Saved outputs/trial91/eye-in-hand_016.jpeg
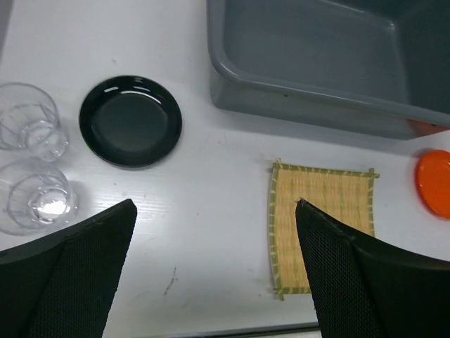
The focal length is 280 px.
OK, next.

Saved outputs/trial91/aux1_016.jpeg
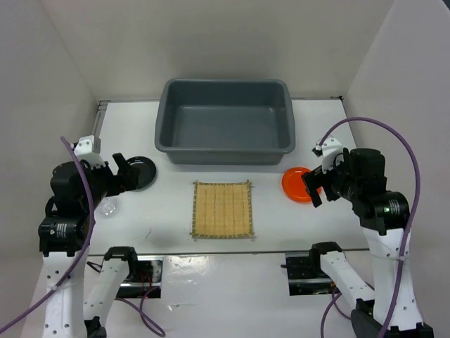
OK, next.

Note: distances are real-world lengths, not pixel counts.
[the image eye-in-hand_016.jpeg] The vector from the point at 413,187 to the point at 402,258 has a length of 599 millimetres.
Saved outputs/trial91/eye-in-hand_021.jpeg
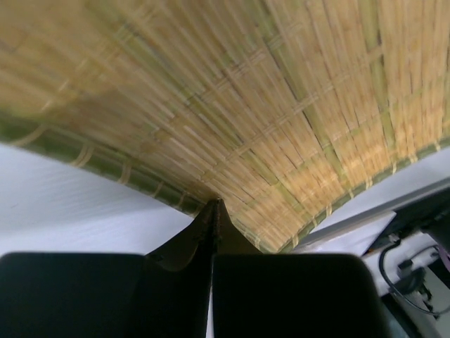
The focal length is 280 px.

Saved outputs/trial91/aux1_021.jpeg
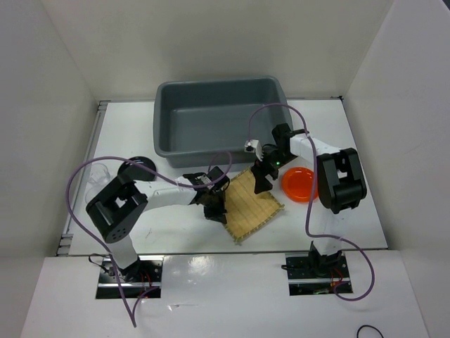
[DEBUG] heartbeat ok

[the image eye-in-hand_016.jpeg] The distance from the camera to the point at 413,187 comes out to 562 millimetres.
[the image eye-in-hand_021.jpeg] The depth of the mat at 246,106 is 116 millimetres.
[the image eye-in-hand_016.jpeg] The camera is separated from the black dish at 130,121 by 426 millimetres.
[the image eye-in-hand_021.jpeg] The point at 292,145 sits 145 millimetres from the camera.
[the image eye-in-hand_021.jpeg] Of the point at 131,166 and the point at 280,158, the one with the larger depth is the point at 280,158.
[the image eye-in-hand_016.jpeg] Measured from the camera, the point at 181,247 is 410 millimetres away.
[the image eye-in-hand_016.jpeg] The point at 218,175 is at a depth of 451 millimetres.
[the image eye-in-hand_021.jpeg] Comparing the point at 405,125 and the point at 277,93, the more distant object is the point at 405,125.
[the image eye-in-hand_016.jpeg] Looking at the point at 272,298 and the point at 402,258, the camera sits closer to the point at 402,258.
